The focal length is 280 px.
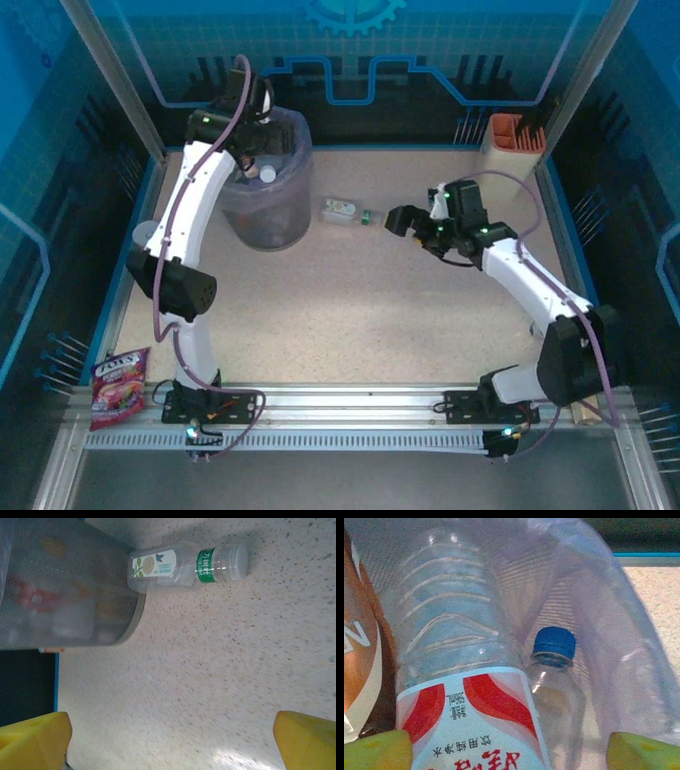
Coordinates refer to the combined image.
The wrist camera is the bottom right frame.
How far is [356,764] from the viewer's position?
6.6 cm

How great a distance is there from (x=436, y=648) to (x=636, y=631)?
0.090m

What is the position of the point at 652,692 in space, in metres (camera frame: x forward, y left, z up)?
(0.119, -0.059, -0.020)

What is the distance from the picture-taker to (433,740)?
98mm

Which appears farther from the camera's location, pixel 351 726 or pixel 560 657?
pixel 560 657

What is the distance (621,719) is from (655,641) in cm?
3.8

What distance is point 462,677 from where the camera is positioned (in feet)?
0.353

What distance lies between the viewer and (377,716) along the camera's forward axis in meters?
0.117

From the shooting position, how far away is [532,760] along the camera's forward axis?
9.5cm

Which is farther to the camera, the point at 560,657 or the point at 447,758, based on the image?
the point at 560,657

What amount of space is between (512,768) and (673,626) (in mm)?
458

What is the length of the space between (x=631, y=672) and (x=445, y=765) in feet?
0.282

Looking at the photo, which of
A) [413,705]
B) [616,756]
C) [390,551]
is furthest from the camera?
[390,551]

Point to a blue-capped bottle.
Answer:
[555, 680]

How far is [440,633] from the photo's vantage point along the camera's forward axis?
0.124 meters

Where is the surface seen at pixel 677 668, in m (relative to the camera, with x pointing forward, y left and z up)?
(0.439, -0.258, -0.039)

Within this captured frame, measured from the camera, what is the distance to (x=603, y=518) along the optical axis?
0.429 m

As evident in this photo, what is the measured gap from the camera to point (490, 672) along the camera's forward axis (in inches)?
4.23
